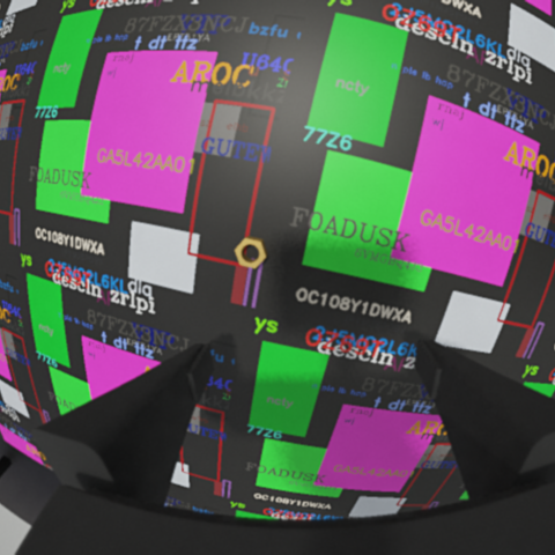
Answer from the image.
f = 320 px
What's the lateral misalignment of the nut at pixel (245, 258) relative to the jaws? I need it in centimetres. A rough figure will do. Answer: Roughly 3 centimetres to the left.
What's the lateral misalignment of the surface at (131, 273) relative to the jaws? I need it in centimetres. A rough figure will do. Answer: Roughly 10 centimetres to the left.
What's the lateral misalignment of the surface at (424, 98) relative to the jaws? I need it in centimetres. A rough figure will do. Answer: Roughly 5 centimetres to the right.
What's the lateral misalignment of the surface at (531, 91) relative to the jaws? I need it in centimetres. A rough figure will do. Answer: Roughly 12 centimetres to the right.
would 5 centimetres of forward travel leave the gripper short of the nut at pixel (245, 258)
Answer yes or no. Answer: No.
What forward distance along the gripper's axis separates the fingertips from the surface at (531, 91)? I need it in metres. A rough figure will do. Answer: 0.03 metres or so.
